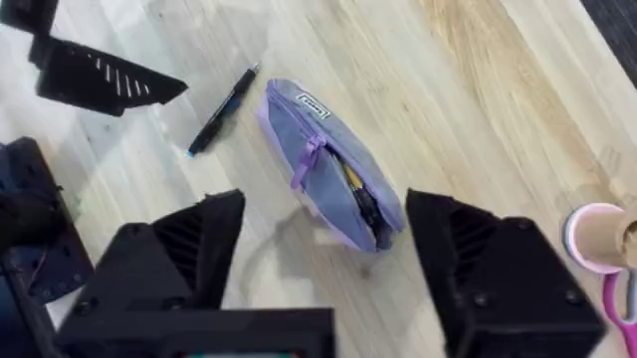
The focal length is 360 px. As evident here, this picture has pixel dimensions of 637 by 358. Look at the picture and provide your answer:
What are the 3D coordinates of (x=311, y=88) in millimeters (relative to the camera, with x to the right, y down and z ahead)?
(-15, -109, 463)

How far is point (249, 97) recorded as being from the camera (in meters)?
0.46

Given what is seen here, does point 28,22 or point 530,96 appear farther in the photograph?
point 530,96

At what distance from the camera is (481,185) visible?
0.44 m

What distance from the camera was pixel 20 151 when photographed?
45.8cm

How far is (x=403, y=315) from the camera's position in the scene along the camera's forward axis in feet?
1.41

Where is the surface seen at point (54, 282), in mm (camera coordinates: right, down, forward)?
(-325, 132, 439)

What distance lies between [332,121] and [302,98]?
0.05 meters

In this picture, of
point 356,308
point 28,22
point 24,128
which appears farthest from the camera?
point 24,128

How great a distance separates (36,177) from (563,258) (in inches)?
25.65

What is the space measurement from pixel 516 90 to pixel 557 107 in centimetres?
5.5

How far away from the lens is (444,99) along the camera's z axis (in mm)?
455

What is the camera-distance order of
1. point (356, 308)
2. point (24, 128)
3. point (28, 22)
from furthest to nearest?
1. point (24, 128)
2. point (356, 308)
3. point (28, 22)

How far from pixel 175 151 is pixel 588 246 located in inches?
19.49

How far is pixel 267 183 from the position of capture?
452 millimetres

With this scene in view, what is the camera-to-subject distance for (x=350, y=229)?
1.254 feet

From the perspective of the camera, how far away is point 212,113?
46.4 cm

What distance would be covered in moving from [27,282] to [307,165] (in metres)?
0.38

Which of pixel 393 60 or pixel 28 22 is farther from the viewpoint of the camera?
pixel 393 60

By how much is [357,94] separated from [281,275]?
244 millimetres

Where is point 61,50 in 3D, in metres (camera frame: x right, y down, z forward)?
(-0.175, -0.083, 0.243)

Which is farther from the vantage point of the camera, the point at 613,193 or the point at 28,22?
the point at 613,193

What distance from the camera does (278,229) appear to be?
0.45 metres
